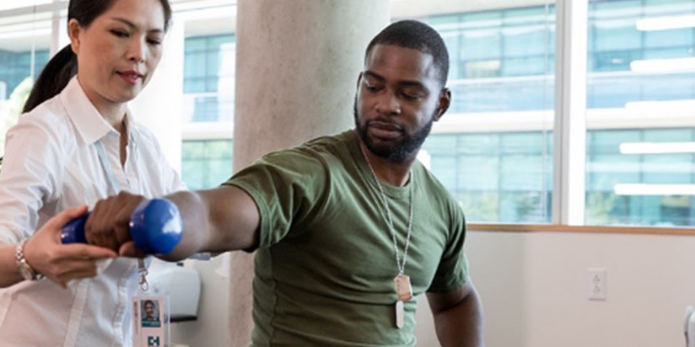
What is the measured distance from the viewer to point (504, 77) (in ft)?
15.5

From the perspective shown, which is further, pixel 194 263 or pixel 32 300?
pixel 194 263

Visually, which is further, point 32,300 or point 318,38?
point 318,38

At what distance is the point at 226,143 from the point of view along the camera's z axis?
5.81 meters

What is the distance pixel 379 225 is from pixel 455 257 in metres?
0.34

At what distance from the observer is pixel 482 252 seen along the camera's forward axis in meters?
4.45

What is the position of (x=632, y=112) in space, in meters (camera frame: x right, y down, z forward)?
(1.10, -0.24, 4.47)

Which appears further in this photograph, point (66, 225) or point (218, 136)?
point (218, 136)

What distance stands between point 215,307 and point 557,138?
177 centimetres

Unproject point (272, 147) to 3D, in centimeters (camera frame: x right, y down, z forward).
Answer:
(-28, -9, 427)

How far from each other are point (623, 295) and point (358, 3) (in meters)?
1.42

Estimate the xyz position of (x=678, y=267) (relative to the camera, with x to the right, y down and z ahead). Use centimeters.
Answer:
(114, 32, 400)

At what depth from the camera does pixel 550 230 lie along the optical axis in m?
4.29

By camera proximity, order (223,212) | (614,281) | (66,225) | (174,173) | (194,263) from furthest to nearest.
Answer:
(194,263) > (614,281) > (174,173) > (223,212) > (66,225)

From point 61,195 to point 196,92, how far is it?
4.18 m

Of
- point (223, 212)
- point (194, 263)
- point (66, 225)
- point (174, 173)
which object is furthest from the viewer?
point (194, 263)

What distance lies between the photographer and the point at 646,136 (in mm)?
4442

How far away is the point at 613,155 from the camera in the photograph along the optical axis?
4.48 meters

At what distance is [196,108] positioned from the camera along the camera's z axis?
5940 millimetres

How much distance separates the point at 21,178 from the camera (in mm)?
1713

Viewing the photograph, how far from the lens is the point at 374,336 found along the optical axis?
6.36 feet

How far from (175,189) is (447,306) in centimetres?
63

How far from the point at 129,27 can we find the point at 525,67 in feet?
9.72
